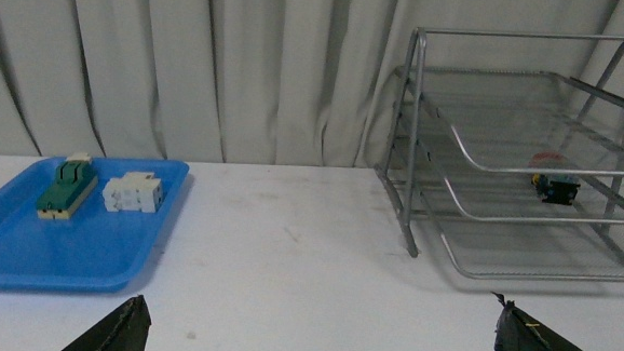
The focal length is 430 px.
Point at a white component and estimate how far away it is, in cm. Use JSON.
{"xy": [133, 192], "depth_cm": 62.8}
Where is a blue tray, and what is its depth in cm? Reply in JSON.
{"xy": [53, 230], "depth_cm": 59.5}
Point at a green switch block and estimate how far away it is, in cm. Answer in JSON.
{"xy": [66, 186], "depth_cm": 64.2}
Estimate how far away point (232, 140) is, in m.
0.775
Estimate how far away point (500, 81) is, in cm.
65.5
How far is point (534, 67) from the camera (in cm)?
65.2
